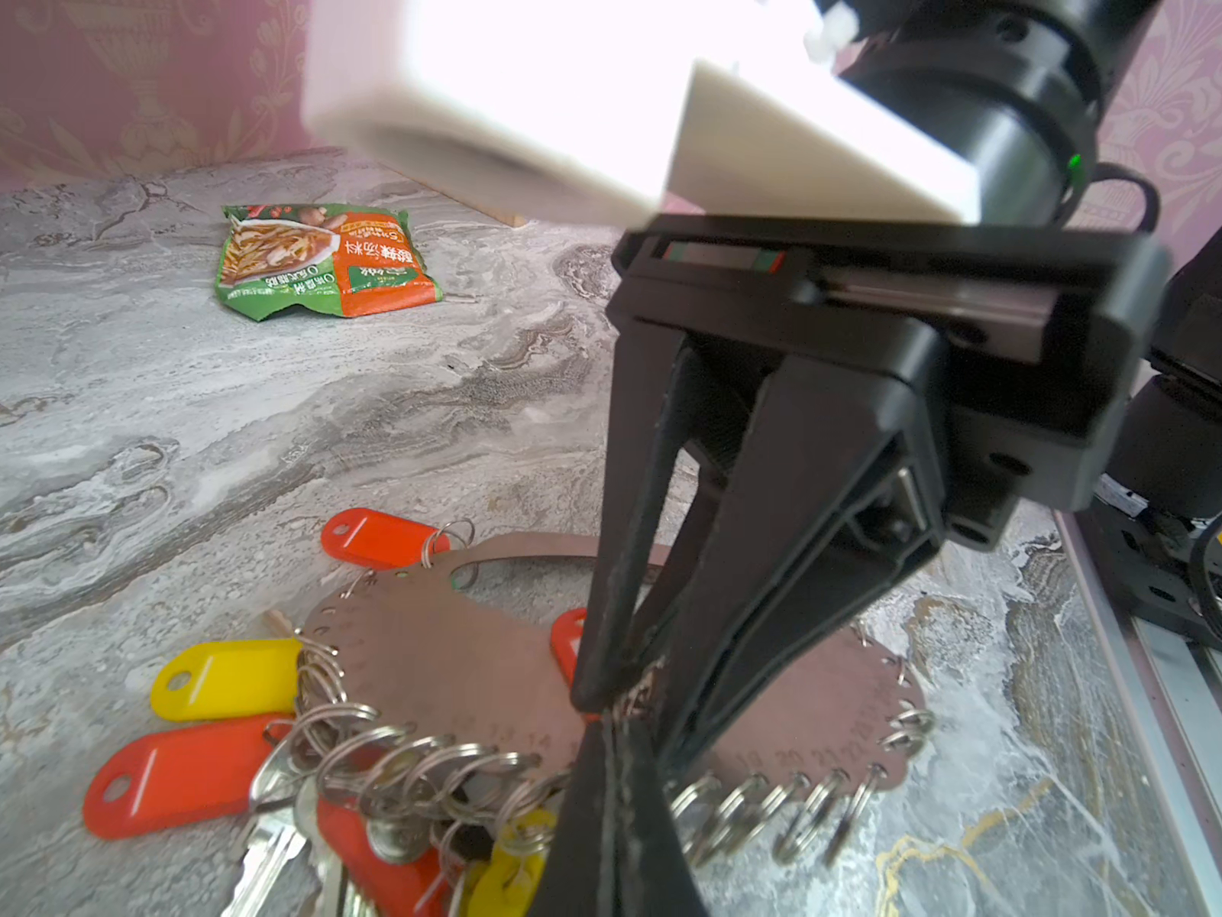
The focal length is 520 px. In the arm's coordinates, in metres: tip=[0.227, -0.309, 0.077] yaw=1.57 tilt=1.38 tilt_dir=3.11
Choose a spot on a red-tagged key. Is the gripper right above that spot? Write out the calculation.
Red-tagged key: at (176, 778)
Going straight down, the gripper lands at: (566, 875)
Offset right in the image ≈ -0.102 m
Offset up in the image ≈ 0.014 m
Image right, in the arm's axes = (cos(yaw), sin(yaw)) = (cos(1.57), sin(1.57)) = (0.001, 1.000)
Image up, in the arm's axes = (-sin(yaw), cos(yaw)) = (-1.000, 0.001)
Move = offset right * image right + offset up * image up = -0.102 * (0.001, 1.000) + 0.014 * (-1.000, 0.001) = (-0.014, -0.102) m
Target = tip + move = (0.227, -0.309) + (-0.014, -0.102) = (0.213, -0.411) m
Distance to move = sqrt((-0.014)^2 + (-0.102)^2) = 0.103 m
Lined up (within 0.02 m)? 0.103 >= 0.02, so no
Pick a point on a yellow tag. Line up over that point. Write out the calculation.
Yellow tag: at (233, 679)
Going straight down, the gripper lands at: (566, 875)
Offset right in the image ≈ -0.102 m
Offset up in the image ≈ 0.039 m
Image right, in the arm's axes = (cos(yaw), sin(yaw)) = (cos(1.57), sin(1.57)) = (0.001, 1.000)
Image up, in the arm's axes = (-sin(yaw), cos(yaw)) = (-1.000, 0.001)
Move = offset right * image right + offset up * image up = -0.102 * (0.001, 1.000) + 0.039 * (-1.000, 0.001) = (-0.039, -0.102) m
Target = tip + move = (0.227, -0.309) + (-0.039, -0.102) = (0.188, -0.411) m
Distance to move = sqrt((-0.039)^2 + (-0.102)^2) = 0.109 m
Lined up before moving (within 0.02 m)? 0.109 >= 0.02, so no
